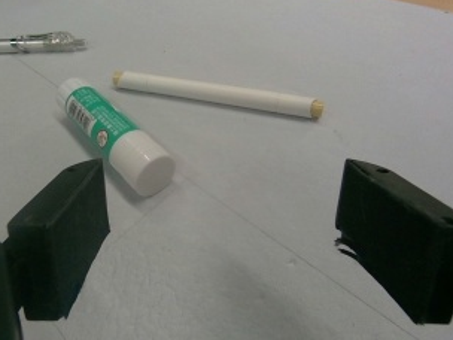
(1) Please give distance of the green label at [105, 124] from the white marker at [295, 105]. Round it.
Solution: 12 centimeters.
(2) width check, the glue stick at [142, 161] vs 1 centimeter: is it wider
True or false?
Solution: True.
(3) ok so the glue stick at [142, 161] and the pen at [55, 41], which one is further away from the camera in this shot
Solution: The pen.
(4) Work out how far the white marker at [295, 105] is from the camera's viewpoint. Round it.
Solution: 20 centimeters.
